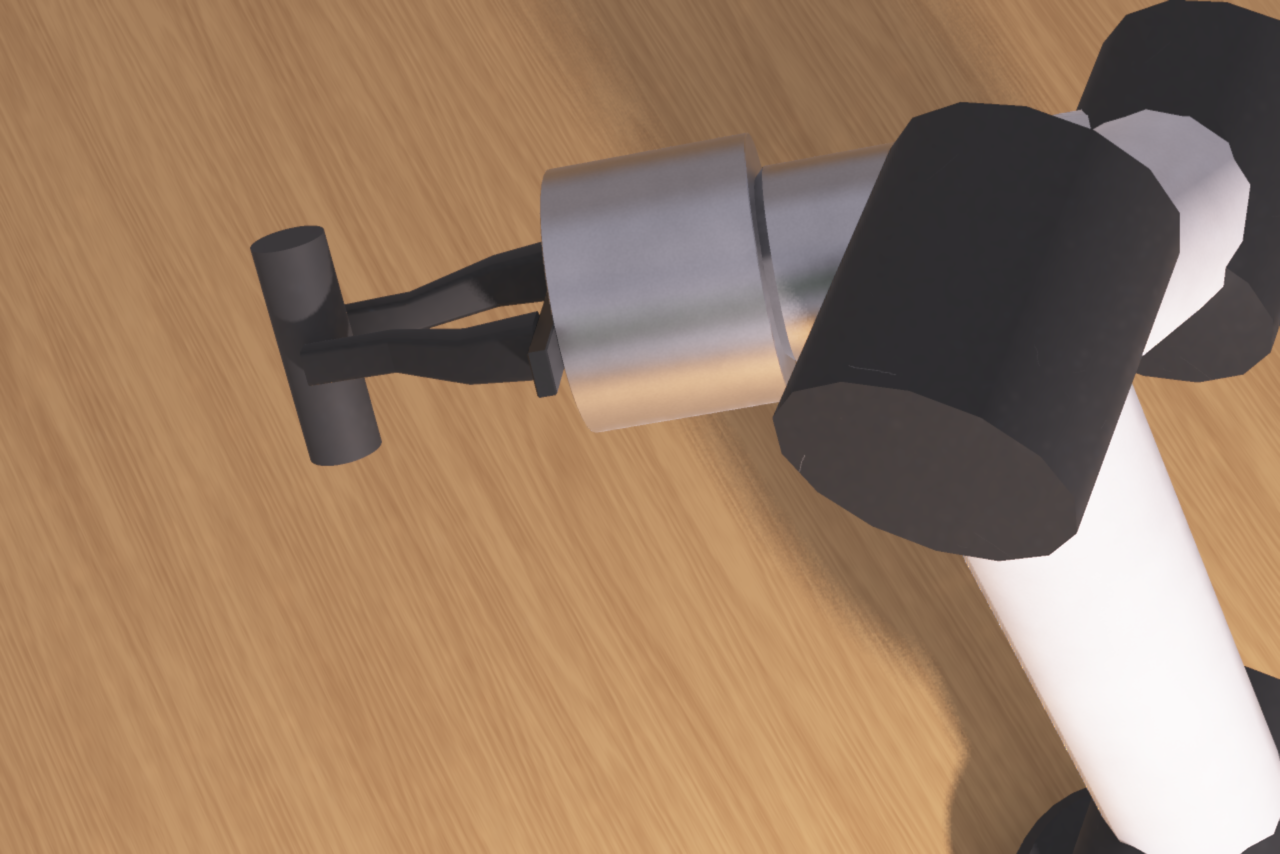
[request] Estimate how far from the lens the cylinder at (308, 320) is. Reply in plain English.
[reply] 29.8 inches.
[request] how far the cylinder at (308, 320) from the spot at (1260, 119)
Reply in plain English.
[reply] Roughly 11.4 inches in a straight line.
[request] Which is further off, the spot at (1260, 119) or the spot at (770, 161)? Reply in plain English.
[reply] That would be the spot at (770, 161).
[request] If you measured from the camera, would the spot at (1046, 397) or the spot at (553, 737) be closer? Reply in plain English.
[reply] It looks like the spot at (1046, 397) is nearer.
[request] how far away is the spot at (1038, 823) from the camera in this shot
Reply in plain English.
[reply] 36.5 inches from the camera.
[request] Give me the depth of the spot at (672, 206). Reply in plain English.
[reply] 28.3 inches or so.
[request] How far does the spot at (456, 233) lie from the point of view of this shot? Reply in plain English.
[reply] It's about 42.3 inches away.
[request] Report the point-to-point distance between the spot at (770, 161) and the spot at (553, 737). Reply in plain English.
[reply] I get 11.2 inches.
